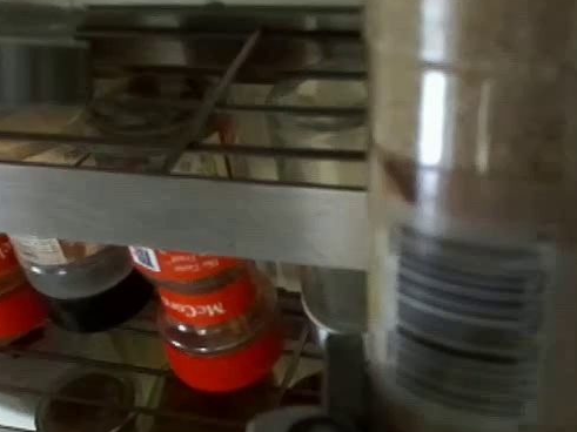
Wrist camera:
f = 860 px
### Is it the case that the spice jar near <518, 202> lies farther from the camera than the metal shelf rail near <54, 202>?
No.

